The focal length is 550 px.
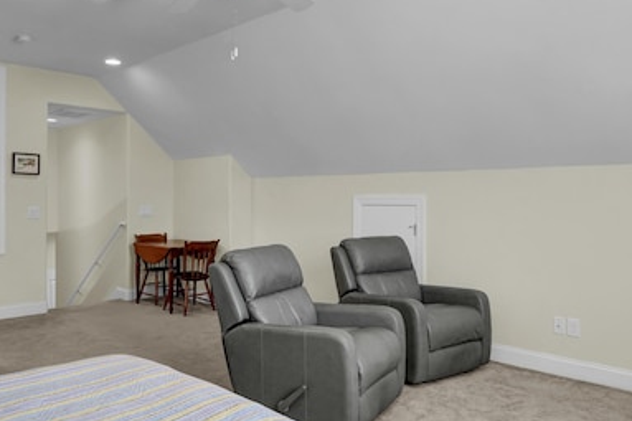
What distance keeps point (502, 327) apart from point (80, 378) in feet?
10.7

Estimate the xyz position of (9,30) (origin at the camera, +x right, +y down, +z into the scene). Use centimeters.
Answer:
(-238, -140, 398)

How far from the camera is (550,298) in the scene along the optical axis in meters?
3.83

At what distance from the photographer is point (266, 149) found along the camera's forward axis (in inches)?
210

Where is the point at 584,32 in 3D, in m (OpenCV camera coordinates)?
(1.39, -0.93, 2.97)

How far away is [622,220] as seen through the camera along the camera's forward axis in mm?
3549

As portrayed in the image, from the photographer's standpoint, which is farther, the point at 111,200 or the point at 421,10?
the point at 111,200

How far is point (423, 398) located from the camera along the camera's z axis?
126 inches

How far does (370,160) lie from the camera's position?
471cm

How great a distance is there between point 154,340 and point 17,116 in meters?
2.65

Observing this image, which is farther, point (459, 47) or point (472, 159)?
point (472, 159)

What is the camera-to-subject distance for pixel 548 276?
3.84 meters

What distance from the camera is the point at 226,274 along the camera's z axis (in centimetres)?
280

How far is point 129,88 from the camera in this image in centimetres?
559

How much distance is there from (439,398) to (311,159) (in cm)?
257

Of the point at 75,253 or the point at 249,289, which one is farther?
the point at 75,253

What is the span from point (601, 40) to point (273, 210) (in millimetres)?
3496

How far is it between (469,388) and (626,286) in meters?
1.15

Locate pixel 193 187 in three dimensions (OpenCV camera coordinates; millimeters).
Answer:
(-1426, -269, 6186)

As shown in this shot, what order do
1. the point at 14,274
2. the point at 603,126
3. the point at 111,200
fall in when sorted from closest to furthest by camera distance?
the point at 603,126, the point at 14,274, the point at 111,200

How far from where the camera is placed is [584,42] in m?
3.01

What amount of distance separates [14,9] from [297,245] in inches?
127

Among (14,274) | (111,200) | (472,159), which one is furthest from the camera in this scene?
(111,200)
